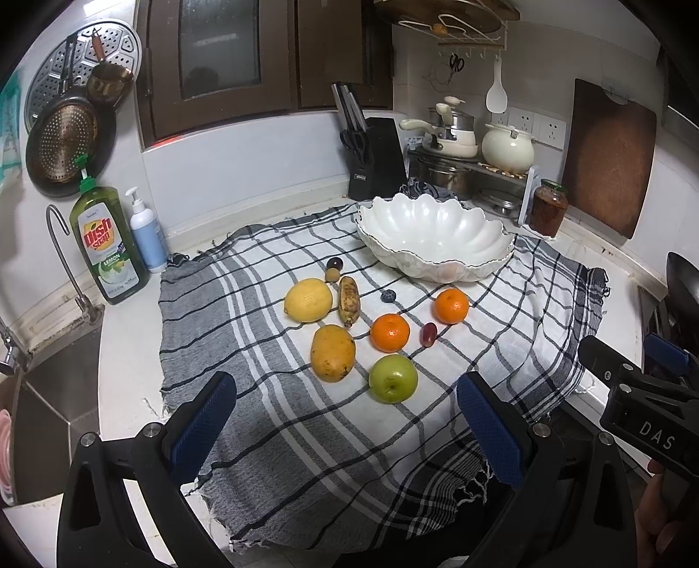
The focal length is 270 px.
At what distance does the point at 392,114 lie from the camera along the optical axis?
70.4 centimetres

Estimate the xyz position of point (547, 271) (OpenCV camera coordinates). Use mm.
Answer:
(409, -52, 434)

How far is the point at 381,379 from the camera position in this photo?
0.24 metres

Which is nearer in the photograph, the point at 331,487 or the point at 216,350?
the point at 331,487

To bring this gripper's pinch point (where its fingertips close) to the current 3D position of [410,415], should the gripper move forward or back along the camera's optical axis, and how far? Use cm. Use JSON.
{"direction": "forward", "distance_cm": 11.5}

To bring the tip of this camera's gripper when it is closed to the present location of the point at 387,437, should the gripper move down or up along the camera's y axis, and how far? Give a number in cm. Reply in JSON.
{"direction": "down", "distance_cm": 9.9}

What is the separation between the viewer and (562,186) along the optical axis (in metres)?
0.49

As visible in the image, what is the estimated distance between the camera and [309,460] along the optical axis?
0.21 metres

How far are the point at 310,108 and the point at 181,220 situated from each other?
454mm

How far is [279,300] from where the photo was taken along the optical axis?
15.31 inches

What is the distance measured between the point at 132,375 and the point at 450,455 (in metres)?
0.45

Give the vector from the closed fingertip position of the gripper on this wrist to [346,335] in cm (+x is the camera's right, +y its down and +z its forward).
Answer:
(0.1, 0.8, 16.3)

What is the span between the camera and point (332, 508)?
18.5 cm

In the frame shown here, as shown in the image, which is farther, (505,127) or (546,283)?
(505,127)

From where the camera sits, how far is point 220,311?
37.1cm

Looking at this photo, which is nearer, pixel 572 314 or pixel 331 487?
pixel 331 487

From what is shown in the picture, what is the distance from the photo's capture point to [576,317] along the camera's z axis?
33.2 centimetres

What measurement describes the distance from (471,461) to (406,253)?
30.4 centimetres

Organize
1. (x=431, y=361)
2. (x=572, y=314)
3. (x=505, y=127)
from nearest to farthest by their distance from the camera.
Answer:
(x=431, y=361) < (x=572, y=314) < (x=505, y=127)

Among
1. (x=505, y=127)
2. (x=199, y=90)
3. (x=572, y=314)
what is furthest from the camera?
(x=505, y=127)

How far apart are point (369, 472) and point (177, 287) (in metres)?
0.42

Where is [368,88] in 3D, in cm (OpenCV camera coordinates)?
(7.1, -65.7, 66.3)

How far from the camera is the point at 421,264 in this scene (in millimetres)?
353

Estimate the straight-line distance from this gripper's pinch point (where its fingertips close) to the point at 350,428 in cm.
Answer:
14.2

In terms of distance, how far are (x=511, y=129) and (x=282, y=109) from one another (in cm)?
58.6

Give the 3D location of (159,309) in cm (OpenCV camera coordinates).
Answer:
(-32.1, 2.2, 38.1)

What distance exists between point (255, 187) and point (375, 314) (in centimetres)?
44.9
